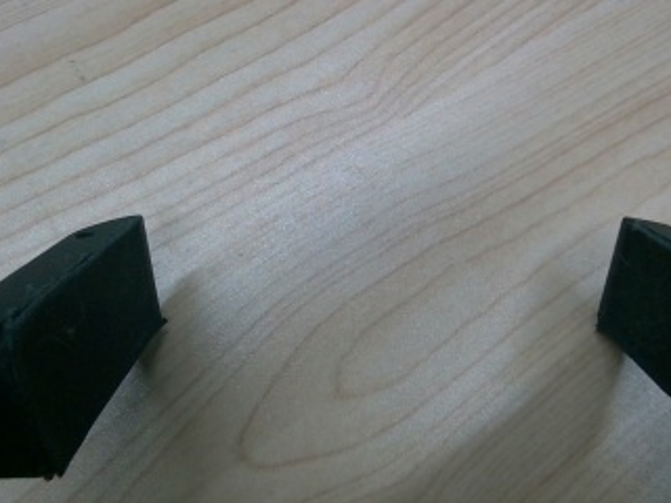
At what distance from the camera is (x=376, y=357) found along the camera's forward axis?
0.310 feet

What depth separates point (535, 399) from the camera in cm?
9.1

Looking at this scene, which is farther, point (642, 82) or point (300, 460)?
point (642, 82)

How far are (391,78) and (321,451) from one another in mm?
92

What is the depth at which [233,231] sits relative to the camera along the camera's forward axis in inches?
4.15

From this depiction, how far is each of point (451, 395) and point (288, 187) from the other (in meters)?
0.059

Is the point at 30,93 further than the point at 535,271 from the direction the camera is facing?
Yes

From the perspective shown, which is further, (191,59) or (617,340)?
(191,59)

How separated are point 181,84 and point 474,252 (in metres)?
0.086

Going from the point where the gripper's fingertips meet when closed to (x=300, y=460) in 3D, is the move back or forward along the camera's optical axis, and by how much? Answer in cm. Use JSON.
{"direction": "back", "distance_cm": 2.0}

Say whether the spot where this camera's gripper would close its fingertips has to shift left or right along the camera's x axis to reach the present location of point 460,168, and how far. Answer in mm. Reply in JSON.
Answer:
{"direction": "right", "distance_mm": 22}

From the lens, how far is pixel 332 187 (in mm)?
109

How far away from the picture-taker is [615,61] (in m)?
0.122

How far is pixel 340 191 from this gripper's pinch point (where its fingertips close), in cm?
1.2

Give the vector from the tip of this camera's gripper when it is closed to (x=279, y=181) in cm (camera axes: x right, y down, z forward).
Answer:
(-2.2, -1.2, 0.2)

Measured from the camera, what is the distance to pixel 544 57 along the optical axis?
12.2 centimetres

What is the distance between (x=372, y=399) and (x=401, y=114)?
0.070m

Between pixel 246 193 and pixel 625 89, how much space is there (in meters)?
0.104

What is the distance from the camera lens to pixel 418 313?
0.098 meters

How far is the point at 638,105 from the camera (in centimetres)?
11.6

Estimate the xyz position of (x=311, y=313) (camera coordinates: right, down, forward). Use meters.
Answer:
(-0.005, 0.013, 0.098)

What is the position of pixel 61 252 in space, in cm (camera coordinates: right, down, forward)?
(-4.3, 0.0, 7.2)

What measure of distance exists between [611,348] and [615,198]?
37 millimetres

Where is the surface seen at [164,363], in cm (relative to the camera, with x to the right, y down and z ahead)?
(-3.5, 2.3, 9.5)

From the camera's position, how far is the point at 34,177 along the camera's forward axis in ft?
0.365
